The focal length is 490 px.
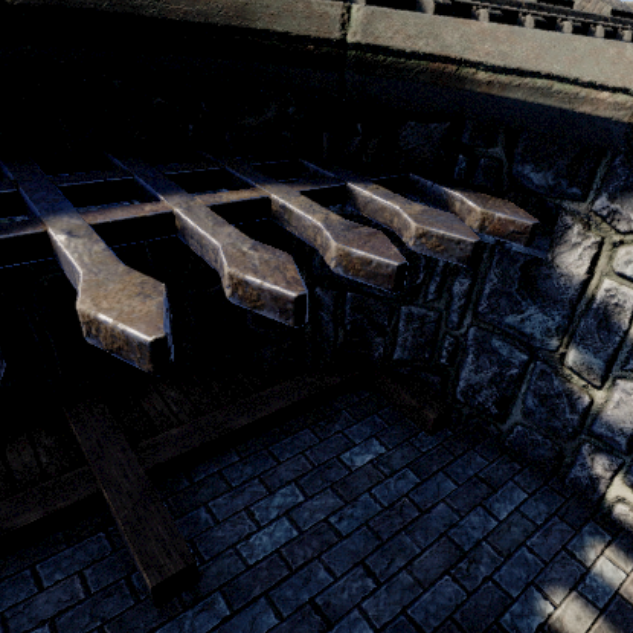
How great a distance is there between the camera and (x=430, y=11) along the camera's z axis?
5.38 meters

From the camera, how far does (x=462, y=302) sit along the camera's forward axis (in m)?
3.41

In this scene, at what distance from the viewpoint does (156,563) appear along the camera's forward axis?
2629 mm

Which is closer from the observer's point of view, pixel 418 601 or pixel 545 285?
pixel 418 601

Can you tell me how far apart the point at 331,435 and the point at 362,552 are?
38.8 inches

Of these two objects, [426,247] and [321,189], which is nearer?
[426,247]

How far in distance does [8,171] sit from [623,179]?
3134 mm

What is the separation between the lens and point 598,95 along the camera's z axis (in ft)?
7.39

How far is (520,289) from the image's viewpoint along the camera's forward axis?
3128 mm

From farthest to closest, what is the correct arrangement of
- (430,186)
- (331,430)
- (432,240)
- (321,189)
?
(331,430) → (430,186) → (321,189) → (432,240)

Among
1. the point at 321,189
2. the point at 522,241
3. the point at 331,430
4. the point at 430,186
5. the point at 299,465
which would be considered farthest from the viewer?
the point at 331,430

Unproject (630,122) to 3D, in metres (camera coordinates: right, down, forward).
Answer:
(1.51, -0.93, 2.18)

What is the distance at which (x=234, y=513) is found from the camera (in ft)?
10.5

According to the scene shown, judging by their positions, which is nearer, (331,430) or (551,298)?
(551,298)

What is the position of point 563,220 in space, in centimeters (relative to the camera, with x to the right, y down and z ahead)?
(150, -58, 279)

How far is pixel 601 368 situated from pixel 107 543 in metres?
3.20

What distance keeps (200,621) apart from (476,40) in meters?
3.42

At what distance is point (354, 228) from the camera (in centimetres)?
227

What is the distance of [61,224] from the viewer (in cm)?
211

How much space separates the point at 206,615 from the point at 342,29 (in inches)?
128

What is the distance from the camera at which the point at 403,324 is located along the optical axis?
3763mm

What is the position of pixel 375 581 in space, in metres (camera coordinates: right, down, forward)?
(0.36, 1.56, 2.80)

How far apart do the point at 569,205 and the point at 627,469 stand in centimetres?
176
